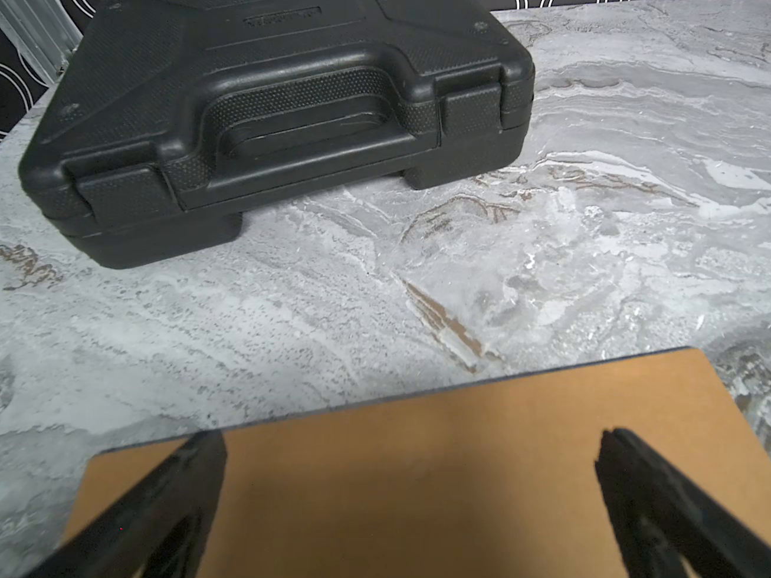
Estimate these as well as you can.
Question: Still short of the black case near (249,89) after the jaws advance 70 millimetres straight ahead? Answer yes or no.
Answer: yes

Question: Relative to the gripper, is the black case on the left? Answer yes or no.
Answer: yes

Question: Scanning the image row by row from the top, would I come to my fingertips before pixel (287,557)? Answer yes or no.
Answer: yes

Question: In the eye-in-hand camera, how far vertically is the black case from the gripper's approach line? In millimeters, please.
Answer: up 59

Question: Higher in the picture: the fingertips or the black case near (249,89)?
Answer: the black case near (249,89)

